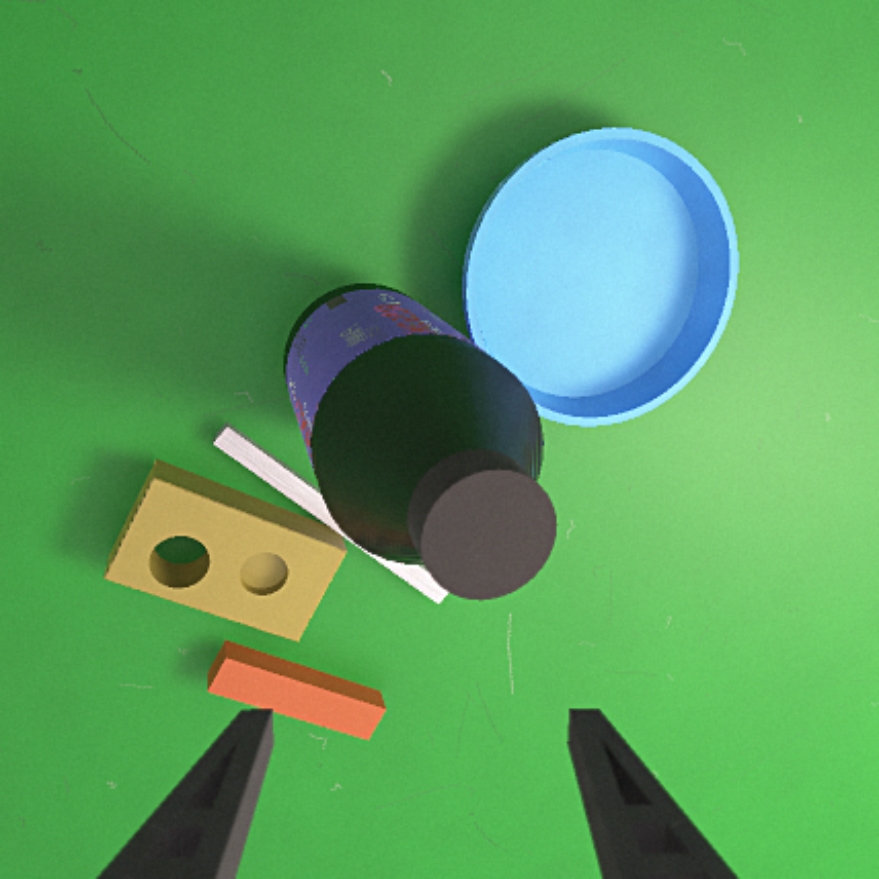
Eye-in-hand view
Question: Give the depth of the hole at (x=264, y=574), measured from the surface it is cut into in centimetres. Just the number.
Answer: 0.5

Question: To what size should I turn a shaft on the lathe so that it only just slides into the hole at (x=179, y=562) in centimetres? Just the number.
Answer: 2.1

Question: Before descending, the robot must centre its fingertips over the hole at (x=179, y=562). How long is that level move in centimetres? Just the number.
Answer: 7.3

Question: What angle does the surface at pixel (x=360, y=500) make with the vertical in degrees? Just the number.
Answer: 29

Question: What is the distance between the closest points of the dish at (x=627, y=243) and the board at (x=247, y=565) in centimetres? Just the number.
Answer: 8.6

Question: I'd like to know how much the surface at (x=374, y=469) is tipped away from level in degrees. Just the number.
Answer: 61

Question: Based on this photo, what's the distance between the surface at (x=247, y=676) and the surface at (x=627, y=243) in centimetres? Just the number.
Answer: 22.8

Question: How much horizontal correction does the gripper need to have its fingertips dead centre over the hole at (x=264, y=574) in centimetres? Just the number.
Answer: 6.7

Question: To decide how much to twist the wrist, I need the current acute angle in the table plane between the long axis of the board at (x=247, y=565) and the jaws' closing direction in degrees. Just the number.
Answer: 28

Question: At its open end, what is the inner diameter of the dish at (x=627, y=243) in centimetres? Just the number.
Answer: 10.4

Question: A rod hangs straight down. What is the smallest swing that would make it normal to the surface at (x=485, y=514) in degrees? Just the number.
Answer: 0

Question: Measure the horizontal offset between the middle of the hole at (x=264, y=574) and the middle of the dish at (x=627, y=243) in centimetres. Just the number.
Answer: 16.9

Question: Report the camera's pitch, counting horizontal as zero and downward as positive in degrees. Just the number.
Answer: 66

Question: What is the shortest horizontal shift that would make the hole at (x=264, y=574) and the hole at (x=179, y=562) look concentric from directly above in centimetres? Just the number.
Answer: 3.1

